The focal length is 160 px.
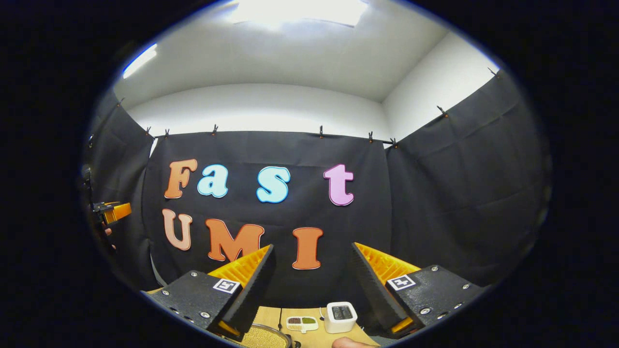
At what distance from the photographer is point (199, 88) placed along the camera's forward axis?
1.525 metres

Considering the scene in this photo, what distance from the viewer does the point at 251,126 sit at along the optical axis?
61.62 inches

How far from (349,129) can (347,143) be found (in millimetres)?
888

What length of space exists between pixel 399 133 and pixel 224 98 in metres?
2.231

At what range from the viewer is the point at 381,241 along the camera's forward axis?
752 mm

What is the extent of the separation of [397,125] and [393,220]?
136.5 cm

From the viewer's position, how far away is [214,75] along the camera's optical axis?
1331 millimetres

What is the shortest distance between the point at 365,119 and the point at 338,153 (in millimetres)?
1253

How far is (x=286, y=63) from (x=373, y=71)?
104.9 centimetres

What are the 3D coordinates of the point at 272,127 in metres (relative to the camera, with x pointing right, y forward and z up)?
(-0.410, 1.600, 0.638)

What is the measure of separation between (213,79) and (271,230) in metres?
2.305

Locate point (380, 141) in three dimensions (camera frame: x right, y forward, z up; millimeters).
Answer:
(519, 1018, 299)

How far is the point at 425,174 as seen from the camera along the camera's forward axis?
2.264ft

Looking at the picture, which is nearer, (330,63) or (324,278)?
(324,278)

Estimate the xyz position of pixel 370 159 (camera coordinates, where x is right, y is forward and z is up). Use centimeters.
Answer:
(38.8, 93.4, 13.6)

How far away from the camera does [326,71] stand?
148.0 centimetres

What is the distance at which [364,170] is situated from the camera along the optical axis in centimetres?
88.7

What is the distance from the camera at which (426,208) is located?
0.647m

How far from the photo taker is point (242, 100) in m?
1.572

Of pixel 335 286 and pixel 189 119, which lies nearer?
pixel 335 286
